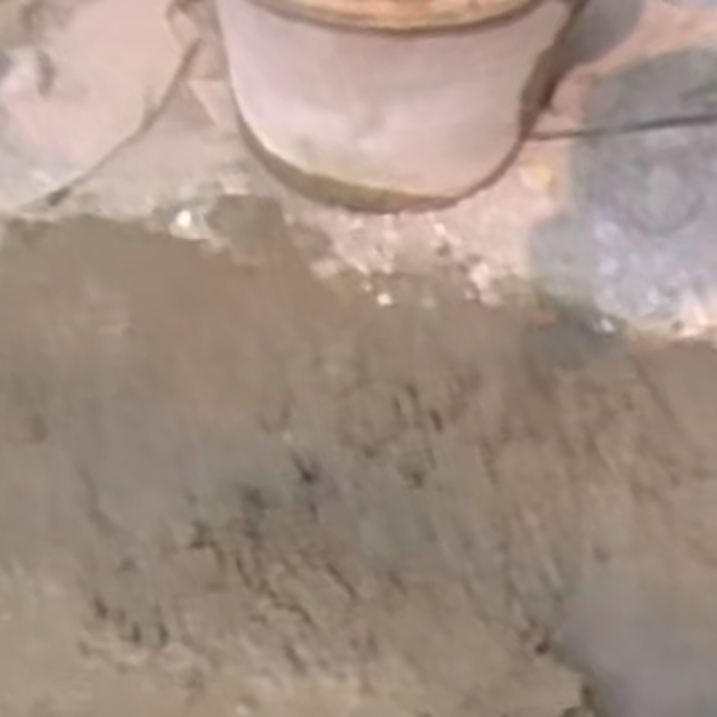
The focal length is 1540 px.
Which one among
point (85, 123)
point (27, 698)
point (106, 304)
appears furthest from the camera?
point (85, 123)

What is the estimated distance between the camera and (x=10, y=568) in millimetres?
822

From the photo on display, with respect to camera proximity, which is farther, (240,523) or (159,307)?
(159,307)

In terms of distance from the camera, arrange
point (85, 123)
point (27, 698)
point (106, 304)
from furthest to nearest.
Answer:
1. point (85, 123)
2. point (106, 304)
3. point (27, 698)

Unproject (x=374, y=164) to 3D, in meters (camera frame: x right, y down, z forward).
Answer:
(0.010, -0.121, 0.956)

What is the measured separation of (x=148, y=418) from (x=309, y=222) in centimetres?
19.4

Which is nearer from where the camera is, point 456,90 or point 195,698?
point 195,698

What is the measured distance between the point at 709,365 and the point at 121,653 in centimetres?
37.2

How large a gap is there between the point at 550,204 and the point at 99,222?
0.292 metres

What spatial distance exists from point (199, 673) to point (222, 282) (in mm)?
255

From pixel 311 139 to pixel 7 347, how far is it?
22.3cm

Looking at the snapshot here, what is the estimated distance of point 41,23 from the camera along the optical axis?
1.160m

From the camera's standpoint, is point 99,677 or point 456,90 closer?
point 99,677

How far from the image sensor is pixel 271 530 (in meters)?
0.822

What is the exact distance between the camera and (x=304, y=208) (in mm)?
996

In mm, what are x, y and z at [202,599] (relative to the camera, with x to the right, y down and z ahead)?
(-81, 125, 806)

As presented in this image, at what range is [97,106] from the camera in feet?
3.529

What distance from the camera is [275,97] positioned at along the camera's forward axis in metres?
0.924

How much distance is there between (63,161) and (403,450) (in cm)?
36.9

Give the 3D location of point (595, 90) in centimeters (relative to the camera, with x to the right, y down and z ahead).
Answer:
(16.6, -18.8, 107.8)

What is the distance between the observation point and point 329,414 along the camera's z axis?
2.828 ft

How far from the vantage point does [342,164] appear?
0.961 metres

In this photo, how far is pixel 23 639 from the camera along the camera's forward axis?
2.616 feet
